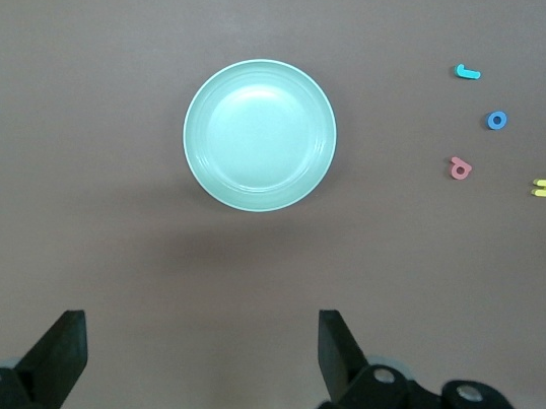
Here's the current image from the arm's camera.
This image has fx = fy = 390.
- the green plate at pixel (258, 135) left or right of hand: right
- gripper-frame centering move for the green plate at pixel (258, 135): right by 5.0 cm and up by 7.6 cm
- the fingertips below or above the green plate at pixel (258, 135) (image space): below
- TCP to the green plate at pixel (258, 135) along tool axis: 37.3 cm
